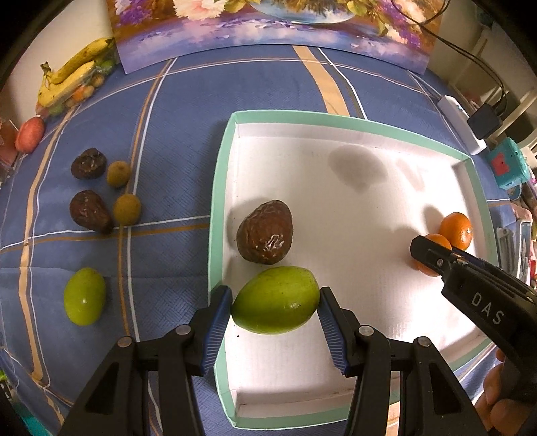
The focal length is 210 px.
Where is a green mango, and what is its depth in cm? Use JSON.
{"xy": [275, 299], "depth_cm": 10.3}
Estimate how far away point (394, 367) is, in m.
0.062
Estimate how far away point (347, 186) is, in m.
0.159
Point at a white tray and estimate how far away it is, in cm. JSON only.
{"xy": [221, 187], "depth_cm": 12.8}
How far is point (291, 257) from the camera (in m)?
0.143
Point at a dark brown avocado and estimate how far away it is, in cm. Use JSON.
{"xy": [264, 231], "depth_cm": 11.8}
